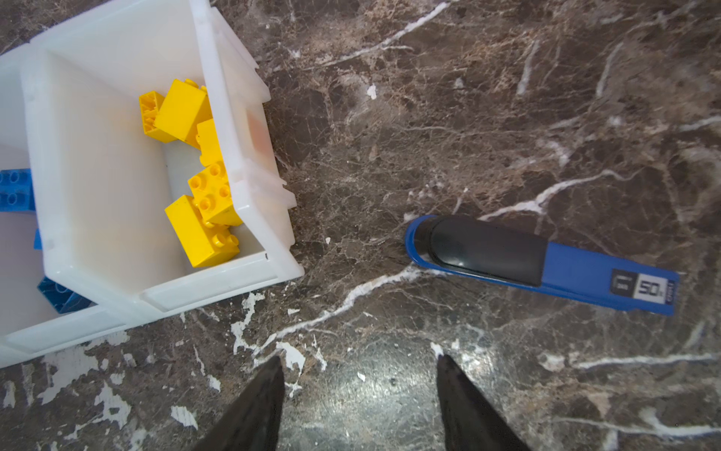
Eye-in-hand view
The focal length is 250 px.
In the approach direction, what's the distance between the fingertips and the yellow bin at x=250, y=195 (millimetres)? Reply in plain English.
In the gripper's forward direction, the gap from the tips to the yellow bin at x=250, y=195 measures 63 mm.
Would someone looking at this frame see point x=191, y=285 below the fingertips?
No.
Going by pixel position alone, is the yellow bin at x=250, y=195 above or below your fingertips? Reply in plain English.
In the frame, the yellow bin at x=250, y=195 is above the fingertips.
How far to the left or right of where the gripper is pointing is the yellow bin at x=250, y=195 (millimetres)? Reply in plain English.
Relative to the jaws, the side-to-side position of the yellow bin at x=250, y=195 is 55 mm to the left.
